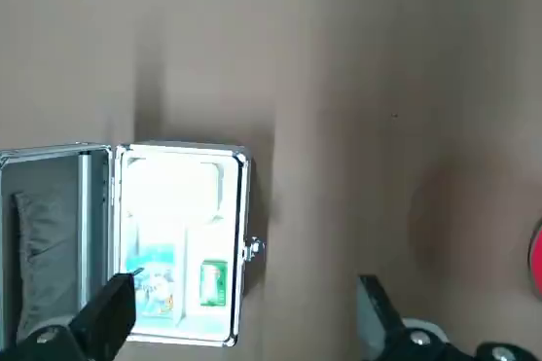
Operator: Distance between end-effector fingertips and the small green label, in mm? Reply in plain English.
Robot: Close to 360 millimeters.
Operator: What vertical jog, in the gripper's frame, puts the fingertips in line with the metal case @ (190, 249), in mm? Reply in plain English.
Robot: You'd move 112 millimeters down.
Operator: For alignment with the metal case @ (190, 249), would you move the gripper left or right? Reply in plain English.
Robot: Hmm, left.
